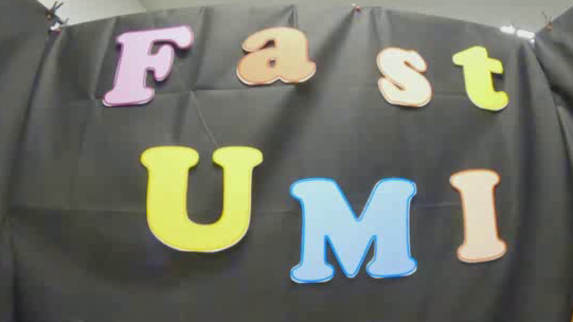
Operator: What depth does the camera see point (413, 99) at? A rough figure will do.
Robot: 40 inches
Operator: I need to know if point (193, 50) is closer than 100 inches to the camera.
Robot: yes
Operator: Point (210, 256) is how far from the camera? A rough figure will do.
Robot: 36 inches
